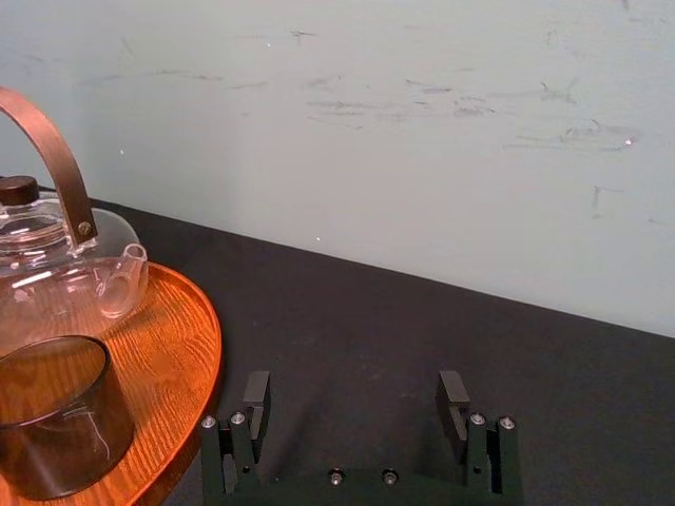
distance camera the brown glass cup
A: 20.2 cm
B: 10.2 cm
A

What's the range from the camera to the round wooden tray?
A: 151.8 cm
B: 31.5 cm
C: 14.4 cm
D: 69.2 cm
B

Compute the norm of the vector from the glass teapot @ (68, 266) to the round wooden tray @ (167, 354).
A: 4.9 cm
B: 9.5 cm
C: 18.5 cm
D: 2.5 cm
B

